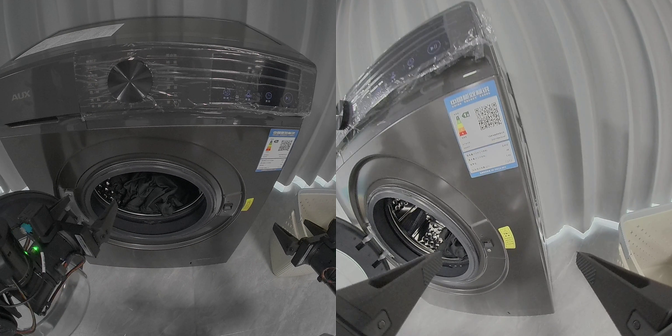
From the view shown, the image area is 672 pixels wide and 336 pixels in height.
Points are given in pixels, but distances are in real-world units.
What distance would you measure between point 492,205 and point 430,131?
13.8 cm

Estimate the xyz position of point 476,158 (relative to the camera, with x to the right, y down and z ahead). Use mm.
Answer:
(-35, -14, 188)

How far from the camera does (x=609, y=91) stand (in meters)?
0.47

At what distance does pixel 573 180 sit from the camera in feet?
2.06

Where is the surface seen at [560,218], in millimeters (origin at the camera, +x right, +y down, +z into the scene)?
(312, 272, 733)

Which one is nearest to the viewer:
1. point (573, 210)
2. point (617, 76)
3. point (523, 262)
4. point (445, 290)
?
point (523, 262)

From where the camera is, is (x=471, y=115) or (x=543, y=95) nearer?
(x=471, y=115)

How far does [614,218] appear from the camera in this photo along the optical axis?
0.65 m

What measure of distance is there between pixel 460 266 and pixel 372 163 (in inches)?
13.87

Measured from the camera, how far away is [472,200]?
214mm

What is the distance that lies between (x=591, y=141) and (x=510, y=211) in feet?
1.74

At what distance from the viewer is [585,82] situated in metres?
0.49

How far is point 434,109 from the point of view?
0.17 meters

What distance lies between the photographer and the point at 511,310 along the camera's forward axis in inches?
14.33

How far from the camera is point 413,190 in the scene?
0.23 metres

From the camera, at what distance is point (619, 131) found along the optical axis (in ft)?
1.67

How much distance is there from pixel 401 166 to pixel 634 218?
1.897 ft

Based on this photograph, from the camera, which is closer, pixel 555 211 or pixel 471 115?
pixel 471 115

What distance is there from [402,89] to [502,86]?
0.440 ft

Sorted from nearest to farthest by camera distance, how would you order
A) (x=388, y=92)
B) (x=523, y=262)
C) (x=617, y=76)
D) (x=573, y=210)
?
(x=388, y=92) → (x=523, y=262) → (x=617, y=76) → (x=573, y=210)

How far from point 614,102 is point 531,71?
359 millimetres

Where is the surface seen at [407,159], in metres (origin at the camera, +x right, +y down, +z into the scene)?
(-0.151, -0.016, 0.202)

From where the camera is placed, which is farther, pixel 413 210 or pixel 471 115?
pixel 413 210
